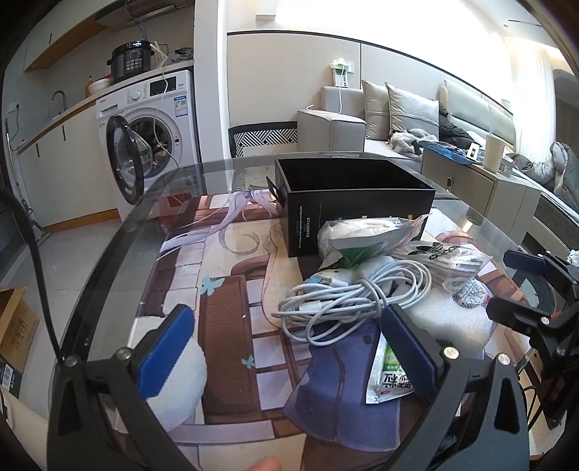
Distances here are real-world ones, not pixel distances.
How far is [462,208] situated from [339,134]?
0.724 m

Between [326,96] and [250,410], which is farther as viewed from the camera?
[326,96]

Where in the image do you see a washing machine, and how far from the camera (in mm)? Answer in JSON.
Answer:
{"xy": [152, 120], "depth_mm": 877}

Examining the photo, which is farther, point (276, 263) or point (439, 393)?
point (276, 263)

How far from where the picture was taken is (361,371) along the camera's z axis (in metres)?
0.132

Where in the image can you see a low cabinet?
(481,185)

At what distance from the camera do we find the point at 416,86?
139.3cm

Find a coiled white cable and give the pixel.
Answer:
(344, 301)

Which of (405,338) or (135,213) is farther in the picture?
(135,213)

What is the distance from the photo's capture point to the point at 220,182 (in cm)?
43.6

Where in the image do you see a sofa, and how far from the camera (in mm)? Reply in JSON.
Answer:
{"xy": [378, 146], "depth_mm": 1190}

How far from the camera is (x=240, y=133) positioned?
4.949 feet

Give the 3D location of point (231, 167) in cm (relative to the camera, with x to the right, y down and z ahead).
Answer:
(-14.4, -18.7, 52.9)

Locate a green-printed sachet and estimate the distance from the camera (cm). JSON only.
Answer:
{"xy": [389, 375], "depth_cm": 12.1}

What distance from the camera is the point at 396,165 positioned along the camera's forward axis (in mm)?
283

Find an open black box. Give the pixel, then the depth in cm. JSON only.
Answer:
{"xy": [356, 198], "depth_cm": 20.7}

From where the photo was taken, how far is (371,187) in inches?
12.82

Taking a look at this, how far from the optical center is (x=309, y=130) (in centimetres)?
124.4

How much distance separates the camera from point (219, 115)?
996mm

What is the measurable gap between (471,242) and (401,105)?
4.460 ft

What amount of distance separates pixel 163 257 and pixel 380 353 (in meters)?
0.247

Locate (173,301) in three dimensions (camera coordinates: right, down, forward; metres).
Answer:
(-0.108, 0.057, 0.184)

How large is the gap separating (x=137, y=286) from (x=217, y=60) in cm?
115.8
